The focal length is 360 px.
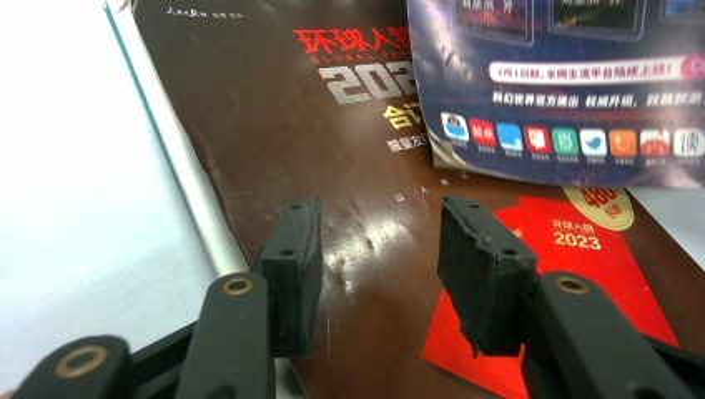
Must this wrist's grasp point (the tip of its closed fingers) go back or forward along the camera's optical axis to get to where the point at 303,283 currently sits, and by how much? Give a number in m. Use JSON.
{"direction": "back", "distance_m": 0.043}

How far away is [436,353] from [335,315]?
1.35 inches

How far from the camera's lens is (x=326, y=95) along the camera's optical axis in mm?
160

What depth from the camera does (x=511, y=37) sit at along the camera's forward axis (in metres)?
0.151

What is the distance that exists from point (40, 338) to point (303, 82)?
125 millimetres

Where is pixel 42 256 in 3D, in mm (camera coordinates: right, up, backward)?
(-82, -15, -94)

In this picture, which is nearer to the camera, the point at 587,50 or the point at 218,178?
the point at 218,178

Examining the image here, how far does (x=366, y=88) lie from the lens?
17.2 centimetres

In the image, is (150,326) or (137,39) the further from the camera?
(137,39)

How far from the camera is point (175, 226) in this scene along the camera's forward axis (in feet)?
0.362

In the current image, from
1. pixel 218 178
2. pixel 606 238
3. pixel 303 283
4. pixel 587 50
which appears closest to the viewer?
pixel 303 283

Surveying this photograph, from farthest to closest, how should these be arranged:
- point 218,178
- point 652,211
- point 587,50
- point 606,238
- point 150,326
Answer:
point 652,211 → point 606,238 → point 587,50 → point 218,178 → point 150,326

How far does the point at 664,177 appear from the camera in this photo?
15.4 centimetres

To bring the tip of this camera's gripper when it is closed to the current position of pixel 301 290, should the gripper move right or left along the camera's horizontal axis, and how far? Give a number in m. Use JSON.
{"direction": "left", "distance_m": 0.019}

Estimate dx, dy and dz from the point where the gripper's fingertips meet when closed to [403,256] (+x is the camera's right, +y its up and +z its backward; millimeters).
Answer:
(8, -13, -14)

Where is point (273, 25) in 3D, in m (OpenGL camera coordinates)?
(-0.038, 0.084, -0.174)

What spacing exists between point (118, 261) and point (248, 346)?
0.070 meters

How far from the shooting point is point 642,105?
0.479 feet

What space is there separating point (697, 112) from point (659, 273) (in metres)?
0.073

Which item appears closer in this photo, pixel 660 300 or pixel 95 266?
pixel 95 266

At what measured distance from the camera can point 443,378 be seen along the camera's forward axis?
109 millimetres

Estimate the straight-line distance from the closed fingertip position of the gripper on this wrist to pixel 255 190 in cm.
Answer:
4.5

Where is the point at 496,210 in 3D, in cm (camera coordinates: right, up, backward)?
(6.2, -0.5, -15.6)

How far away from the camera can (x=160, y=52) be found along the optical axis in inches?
5.54

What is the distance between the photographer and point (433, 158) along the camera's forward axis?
0.161 m

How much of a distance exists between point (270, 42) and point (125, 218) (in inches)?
4.07

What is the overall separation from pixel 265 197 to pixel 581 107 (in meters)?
0.135
